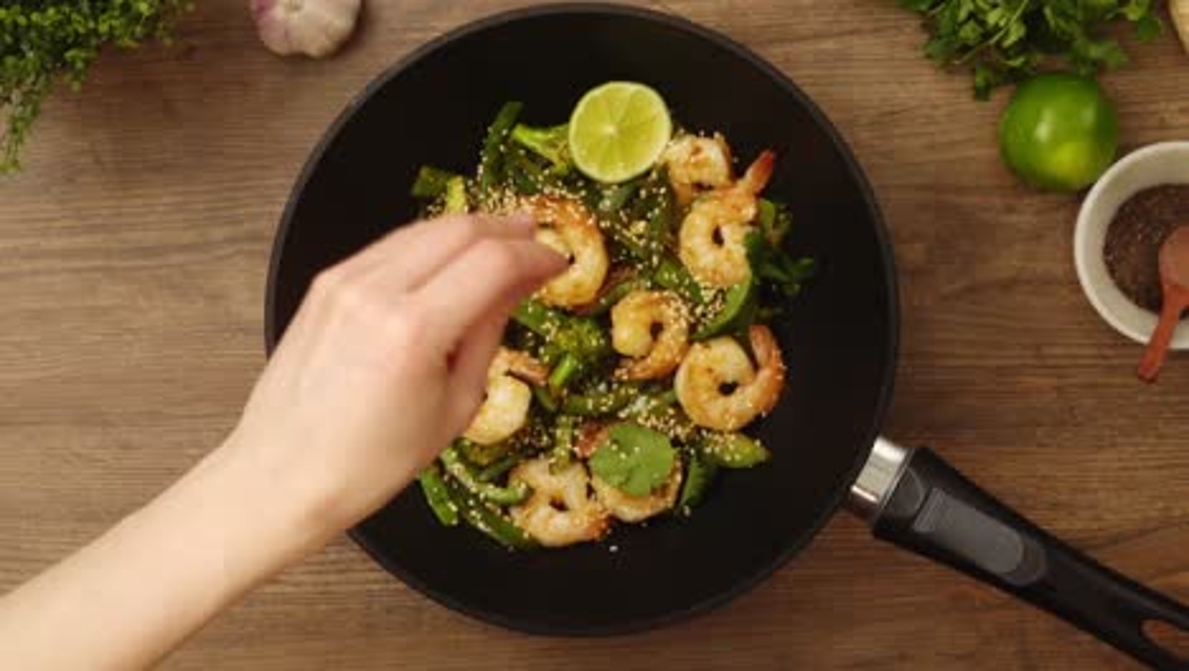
Question: Tell me if the green lime fruit at x=1058, y=133 is nearer to the camera than 0.7 m. (Y/N)
Answer: N

Question: How far does the cooked shrimp at x=722, y=227 lie from the point of view of this shot? Use a full sentence.
Answer: The range from the camera to the cooked shrimp at x=722, y=227 is 0.952 m.

Question: Let me check the distance from the cooked shrimp at x=722, y=227 to the green bean at x=489, y=519. Use a full sentence.
Answer: The distance separating the cooked shrimp at x=722, y=227 and the green bean at x=489, y=519 is roughly 0.170 m.

Question: Could you work out the distance between the green lime fruit at x=1058, y=133 and the lime wedge at x=618, y=130? Use a full sentence.
Answer: As the crow flies, the green lime fruit at x=1058, y=133 to the lime wedge at x=618, y=130 is 0.195 m.

